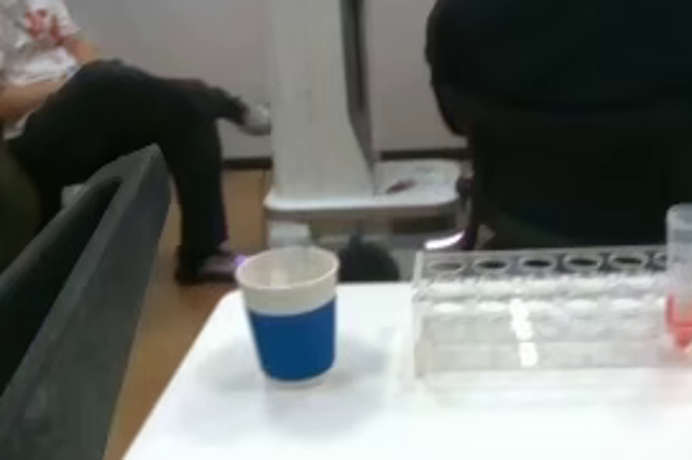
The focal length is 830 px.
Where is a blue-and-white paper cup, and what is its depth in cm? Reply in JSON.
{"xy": [289, 277], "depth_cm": 65.6}
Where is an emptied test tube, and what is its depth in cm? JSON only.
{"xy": [685, 218], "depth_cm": 61.1}
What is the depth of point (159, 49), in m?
3.52
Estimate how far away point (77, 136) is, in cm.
227.0
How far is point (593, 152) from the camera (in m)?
1.30
